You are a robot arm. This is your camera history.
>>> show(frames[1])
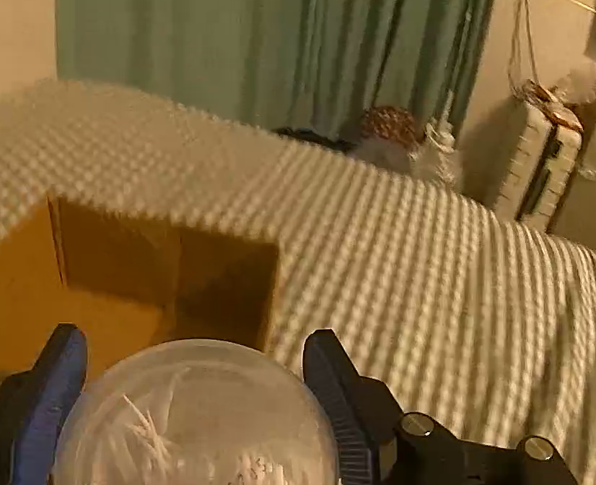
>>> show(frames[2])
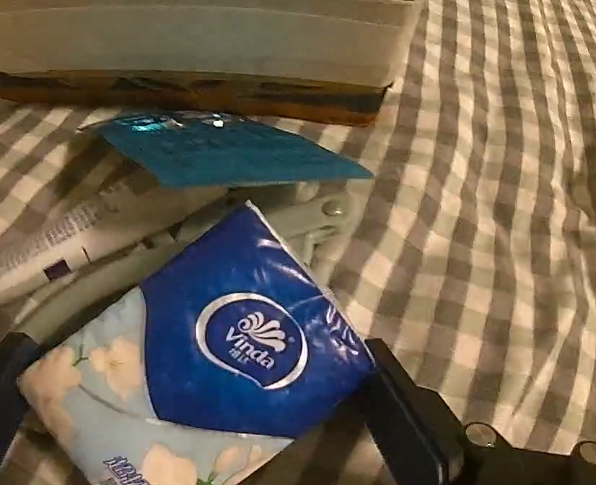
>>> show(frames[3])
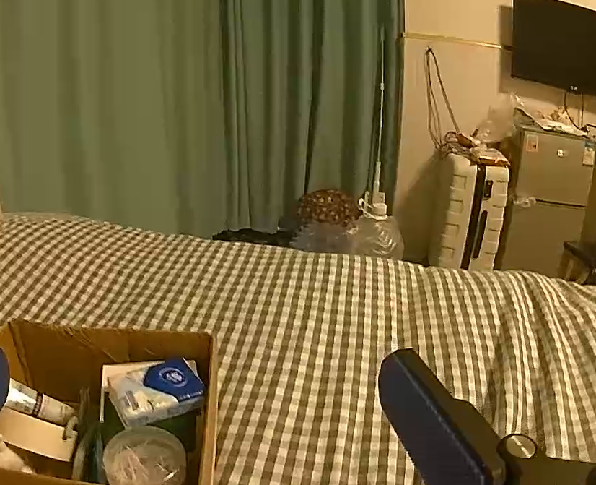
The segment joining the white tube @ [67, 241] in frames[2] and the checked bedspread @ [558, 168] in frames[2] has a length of 20 cm.
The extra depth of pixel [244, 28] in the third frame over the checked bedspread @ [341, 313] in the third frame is 149 cm.
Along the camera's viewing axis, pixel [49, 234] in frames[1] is 35 cm out.
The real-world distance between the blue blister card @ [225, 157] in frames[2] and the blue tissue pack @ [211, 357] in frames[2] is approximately 5 cm.
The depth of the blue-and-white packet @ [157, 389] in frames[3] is 32 cm.
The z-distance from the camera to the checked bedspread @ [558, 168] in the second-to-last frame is 18 cm.
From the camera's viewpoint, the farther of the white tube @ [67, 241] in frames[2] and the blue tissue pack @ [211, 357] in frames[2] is the white tube.
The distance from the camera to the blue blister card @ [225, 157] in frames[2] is 11 cm.
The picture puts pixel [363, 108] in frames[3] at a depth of 218 cm.
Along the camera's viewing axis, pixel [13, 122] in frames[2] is 15 cm out.
